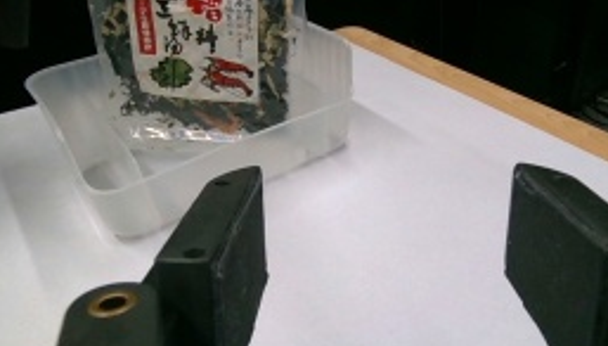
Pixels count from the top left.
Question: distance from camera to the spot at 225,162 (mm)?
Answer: 387 mm.

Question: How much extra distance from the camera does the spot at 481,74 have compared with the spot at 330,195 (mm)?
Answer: 1377 mm.

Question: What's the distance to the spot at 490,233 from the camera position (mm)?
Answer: 356 mm.

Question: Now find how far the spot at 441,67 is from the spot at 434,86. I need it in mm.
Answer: 87 mm.

